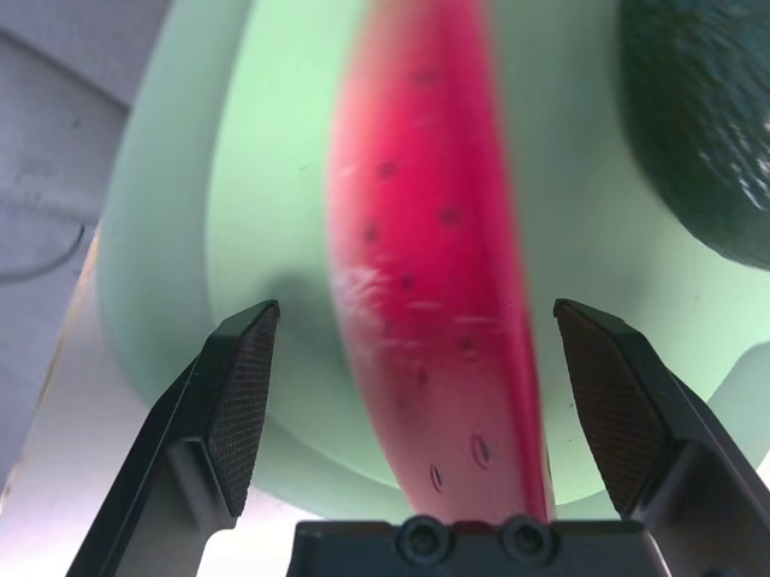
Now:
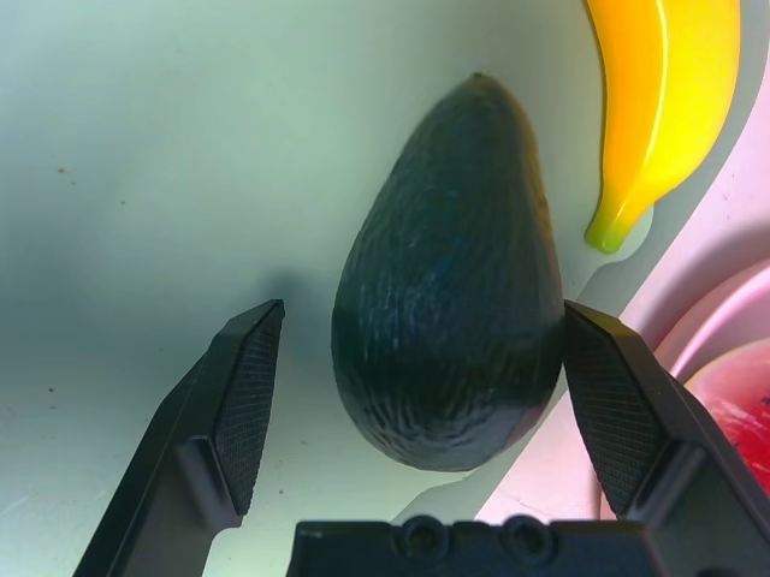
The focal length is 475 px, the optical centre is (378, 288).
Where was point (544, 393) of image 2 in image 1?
on the gripper
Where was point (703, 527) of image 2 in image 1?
on the gripper
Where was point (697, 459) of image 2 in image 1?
on the gripper
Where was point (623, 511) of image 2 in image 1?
on the gripper
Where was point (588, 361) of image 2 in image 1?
on the gripper
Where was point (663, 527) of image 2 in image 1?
on the gripper
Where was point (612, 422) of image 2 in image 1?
on the gripper
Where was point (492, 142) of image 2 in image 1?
out of view
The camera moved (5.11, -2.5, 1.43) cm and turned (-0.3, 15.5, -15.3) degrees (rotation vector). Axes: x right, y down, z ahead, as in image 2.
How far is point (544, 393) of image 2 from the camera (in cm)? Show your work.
Same point in image 1: it moves with the camera, so can't triangulate
Depth ≈ 10.6 cm
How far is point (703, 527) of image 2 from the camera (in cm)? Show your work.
Same point in image 1: it moves with the camera, so can't triangulate
Depth ≈ 7.3 cm
